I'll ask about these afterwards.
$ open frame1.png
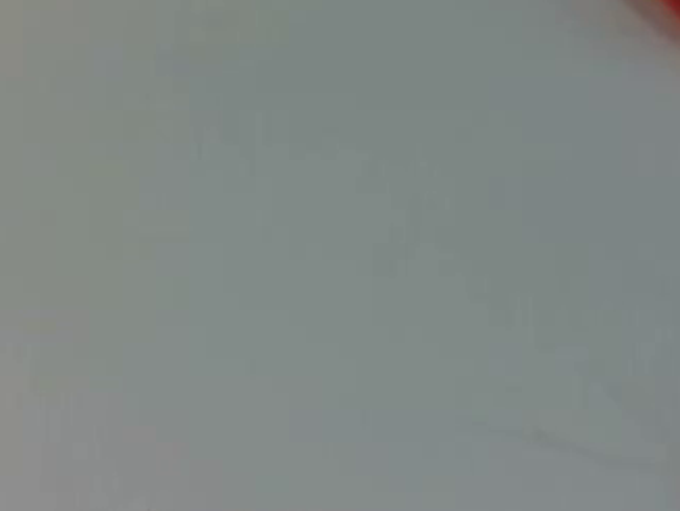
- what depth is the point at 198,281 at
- 51.5 cm
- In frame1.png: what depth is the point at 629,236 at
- 51.8 cm
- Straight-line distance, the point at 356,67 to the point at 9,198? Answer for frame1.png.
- 16.9 cm
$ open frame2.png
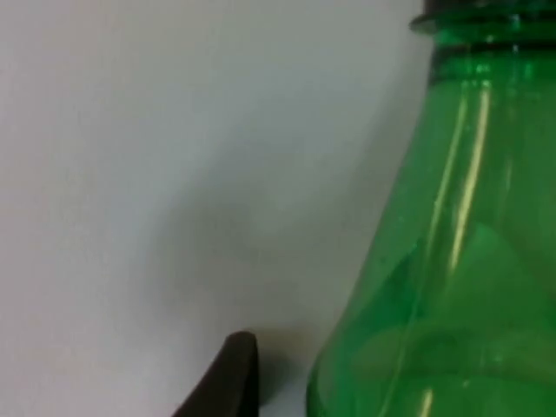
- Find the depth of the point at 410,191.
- 11.4 cm
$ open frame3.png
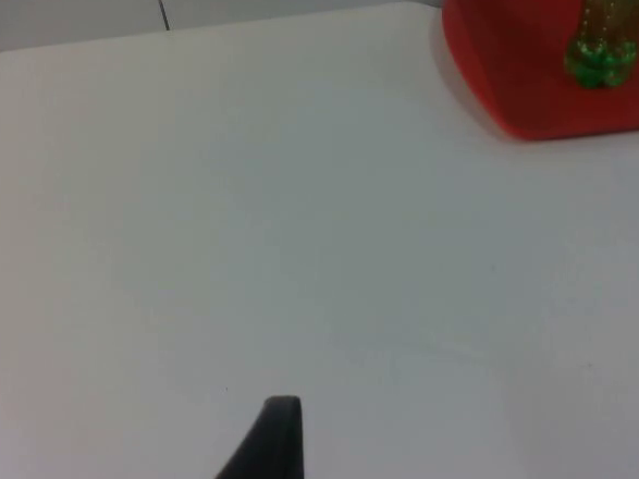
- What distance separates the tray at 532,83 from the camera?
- 63.5 cm
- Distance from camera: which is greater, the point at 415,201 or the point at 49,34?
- the point at 49,34
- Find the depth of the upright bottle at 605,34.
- 58.2 cm
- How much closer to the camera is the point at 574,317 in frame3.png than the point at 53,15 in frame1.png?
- 16.7 cm
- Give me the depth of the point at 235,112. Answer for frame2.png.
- 11.2 cm
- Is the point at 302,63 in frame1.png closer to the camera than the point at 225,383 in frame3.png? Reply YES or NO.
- NO
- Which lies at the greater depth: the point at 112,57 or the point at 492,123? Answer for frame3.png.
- the point at 112,57
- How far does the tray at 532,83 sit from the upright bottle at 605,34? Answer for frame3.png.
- 7.6 cm
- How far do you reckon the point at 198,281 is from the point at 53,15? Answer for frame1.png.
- 19.4 cm
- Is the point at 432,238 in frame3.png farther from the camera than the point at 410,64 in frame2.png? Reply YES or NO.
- YES
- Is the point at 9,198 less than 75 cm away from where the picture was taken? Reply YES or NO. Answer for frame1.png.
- YES
